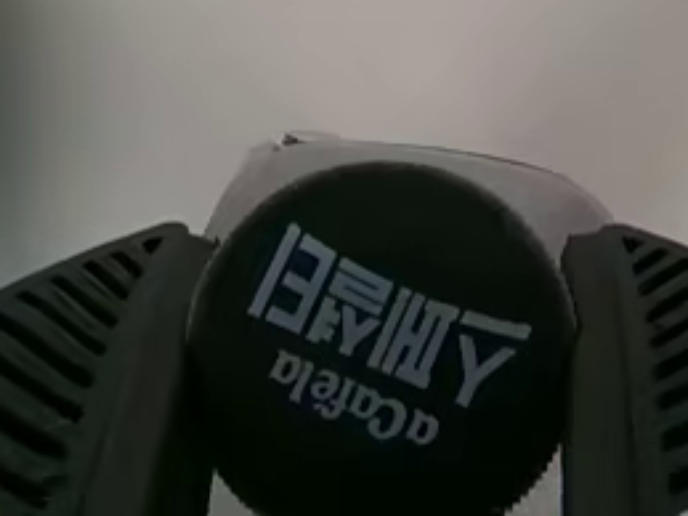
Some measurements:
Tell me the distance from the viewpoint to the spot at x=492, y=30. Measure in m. 0.310 m
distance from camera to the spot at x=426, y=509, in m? 0.105 m
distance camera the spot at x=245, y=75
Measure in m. 0.318 m
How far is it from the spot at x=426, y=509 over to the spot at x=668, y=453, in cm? 2.9 cm
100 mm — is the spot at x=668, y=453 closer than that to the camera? Yes
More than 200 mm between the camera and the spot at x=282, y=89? Yes
